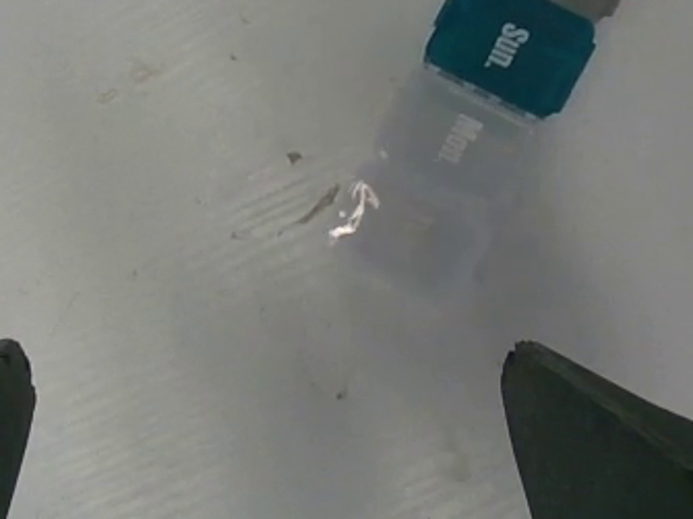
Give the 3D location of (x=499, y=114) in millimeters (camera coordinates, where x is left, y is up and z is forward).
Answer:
(-44, 42, 236)

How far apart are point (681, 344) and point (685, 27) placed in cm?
9.1

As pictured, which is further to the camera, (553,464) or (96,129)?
(96,129)

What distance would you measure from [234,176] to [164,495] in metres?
0.100

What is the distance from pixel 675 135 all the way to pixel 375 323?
102 mm

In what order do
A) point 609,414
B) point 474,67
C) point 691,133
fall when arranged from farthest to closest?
point 691,133 > point 474,67 > point 609,414

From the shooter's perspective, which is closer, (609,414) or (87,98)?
(609,414)

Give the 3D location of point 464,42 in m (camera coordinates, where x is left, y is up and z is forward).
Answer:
(-0.031, 0.058, 0.218)

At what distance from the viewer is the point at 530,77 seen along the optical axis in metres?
0.217

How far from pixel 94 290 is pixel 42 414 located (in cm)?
4.2

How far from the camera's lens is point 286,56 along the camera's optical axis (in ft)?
0.790

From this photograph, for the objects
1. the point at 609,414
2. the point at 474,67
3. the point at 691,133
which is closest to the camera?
the point at 609,414

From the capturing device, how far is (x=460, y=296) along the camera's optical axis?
0.789 feet

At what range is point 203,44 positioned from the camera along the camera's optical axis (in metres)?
0.241

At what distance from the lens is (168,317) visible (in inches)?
9.52

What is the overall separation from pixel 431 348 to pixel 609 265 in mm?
56

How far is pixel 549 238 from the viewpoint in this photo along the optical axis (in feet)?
0.787

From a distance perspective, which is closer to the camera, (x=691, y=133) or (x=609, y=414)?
(x=609, y=414)

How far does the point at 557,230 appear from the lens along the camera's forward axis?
24.0 centimetres

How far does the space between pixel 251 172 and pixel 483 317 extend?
0.081m

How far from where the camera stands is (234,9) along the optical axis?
0.791 feet

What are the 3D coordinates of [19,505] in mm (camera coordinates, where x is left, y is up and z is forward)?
(102, -77, 243)

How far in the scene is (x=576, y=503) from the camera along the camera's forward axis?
11.8 cm
